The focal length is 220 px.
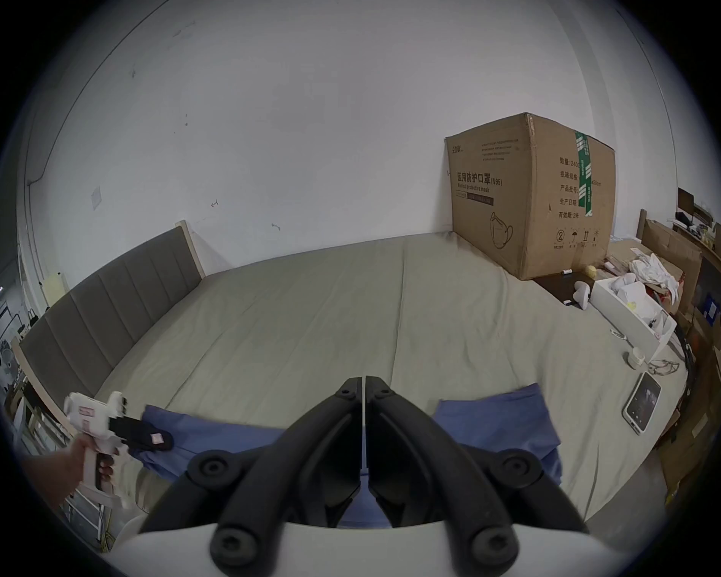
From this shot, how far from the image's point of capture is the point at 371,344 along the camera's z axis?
1.418 feet

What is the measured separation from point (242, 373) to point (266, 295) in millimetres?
370

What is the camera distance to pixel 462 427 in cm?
24.5

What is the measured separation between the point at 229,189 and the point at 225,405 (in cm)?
106.8

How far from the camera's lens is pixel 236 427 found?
284 millimetres

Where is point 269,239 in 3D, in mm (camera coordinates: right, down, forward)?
(-496, -266, 1088)

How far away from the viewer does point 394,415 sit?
2.82 inches

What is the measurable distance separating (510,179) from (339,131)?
2.520 feet

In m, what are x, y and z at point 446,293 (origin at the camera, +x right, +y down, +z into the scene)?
(0.233, 0.014, 0.553)

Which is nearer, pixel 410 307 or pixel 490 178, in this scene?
pixel 410 307

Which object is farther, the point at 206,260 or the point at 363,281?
the point at 206,260

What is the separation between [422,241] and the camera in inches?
37.90

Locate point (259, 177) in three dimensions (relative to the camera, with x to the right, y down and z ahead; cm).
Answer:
(-51.4, -56.6, 92.8)

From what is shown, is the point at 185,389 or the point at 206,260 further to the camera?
the point at 206,260

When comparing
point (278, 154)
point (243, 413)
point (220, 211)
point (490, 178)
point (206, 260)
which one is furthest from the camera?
point (206, 260)

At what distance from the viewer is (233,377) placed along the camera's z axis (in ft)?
1.282

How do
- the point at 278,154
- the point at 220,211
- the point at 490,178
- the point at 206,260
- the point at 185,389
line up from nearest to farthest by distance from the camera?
the point at 185,389
the point at 490,178
the point at 278,154
the point at 220,211
the point at 206,260

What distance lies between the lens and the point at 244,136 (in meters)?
0.814

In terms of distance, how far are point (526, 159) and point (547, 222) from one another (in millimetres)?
195

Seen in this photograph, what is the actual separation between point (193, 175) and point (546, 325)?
5.370ft

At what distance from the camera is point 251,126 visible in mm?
793

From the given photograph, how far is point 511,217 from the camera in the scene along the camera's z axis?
548 mm

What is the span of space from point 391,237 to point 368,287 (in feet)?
1.706
